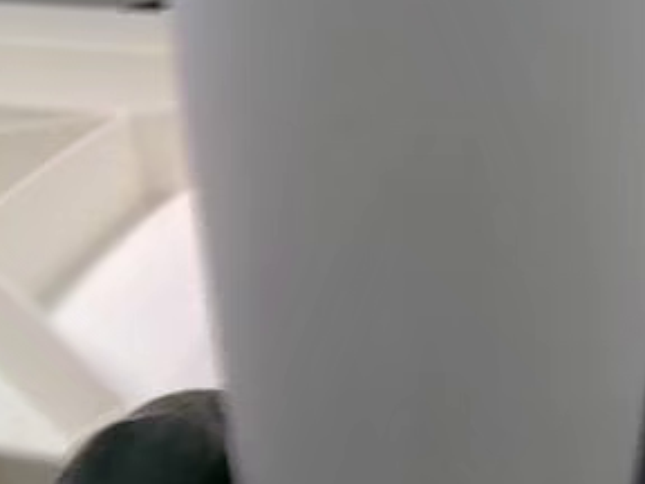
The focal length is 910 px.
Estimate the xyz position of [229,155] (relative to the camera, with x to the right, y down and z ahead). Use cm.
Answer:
(-0.6, -0.6, 6.2)

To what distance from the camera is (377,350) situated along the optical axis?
61mm

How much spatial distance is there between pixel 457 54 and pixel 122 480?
4.2cm

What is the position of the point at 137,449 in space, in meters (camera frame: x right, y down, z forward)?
(-0.015, 0.017, 0.076)

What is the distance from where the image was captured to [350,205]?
5.8 cm

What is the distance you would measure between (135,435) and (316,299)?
0.025m

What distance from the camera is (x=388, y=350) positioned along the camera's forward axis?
0.061 metres

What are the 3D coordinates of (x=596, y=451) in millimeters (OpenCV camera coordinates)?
(21, 16, 66)

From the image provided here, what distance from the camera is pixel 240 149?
0.201 ft

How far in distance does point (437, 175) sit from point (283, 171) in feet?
0.033

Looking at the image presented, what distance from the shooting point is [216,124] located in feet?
0.205

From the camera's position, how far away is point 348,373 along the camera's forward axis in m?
0.062

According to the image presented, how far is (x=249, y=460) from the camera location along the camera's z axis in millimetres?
72

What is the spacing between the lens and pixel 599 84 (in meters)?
0.057

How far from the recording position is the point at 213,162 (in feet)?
0.210
